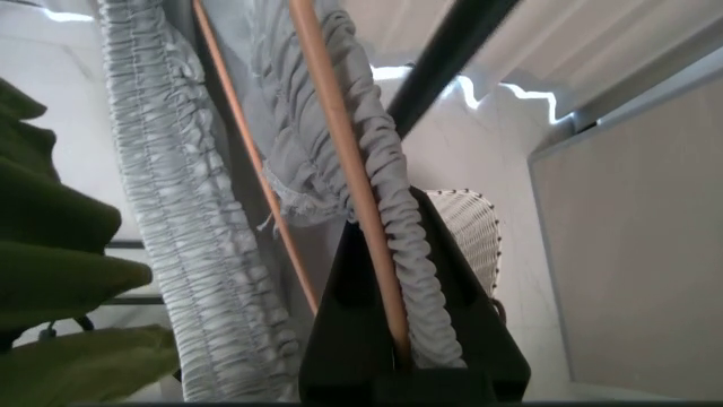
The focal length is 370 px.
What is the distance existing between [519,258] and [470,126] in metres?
0.518

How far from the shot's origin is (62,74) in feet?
3.386

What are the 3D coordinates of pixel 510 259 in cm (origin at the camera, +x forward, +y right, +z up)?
(126.4, 52.8, -19.8)

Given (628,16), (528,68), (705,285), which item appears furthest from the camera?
(528,68)

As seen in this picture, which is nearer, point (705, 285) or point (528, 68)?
point (705, 285)

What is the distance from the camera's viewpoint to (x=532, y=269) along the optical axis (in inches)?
50.20

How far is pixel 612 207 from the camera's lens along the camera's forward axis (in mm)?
1095

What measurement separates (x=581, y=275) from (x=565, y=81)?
0.735 m

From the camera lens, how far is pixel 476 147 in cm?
136.2

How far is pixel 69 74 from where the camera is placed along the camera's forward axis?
3.401 ft

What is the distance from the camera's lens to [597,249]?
1.130 metres

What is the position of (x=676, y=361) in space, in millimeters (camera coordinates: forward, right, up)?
(919, 818, -409)

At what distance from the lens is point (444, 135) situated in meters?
1.336

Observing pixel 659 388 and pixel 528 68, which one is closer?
pixel 659 388

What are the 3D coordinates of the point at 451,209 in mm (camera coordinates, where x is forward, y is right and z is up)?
(831, 211, -15)

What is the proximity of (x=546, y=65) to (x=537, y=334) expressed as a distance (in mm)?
942

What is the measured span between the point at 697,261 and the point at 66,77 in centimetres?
177.2

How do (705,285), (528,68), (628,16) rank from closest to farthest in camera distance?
(705,285)
(628,16)
(528,68)

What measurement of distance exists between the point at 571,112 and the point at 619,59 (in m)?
0.267

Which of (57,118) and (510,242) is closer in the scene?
(57,118)

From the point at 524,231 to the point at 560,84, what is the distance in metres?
0.599

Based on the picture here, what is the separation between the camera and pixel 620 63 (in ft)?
4.169

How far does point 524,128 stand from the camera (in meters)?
1.449
